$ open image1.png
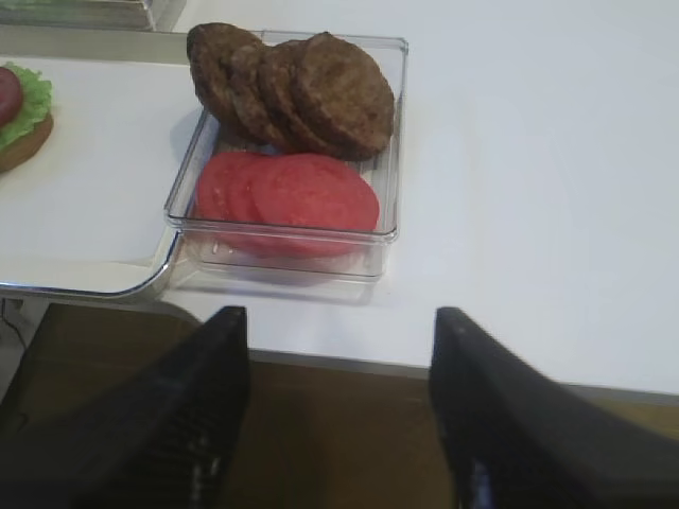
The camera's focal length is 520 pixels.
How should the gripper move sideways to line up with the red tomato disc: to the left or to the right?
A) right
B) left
B

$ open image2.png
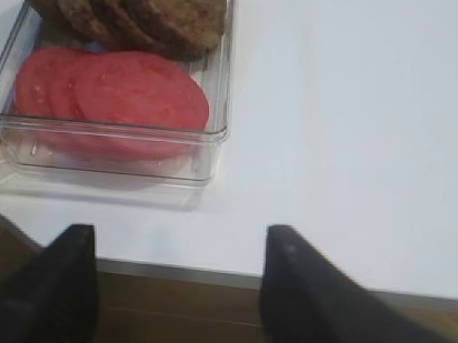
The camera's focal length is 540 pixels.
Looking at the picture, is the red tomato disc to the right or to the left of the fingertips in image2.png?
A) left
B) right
A

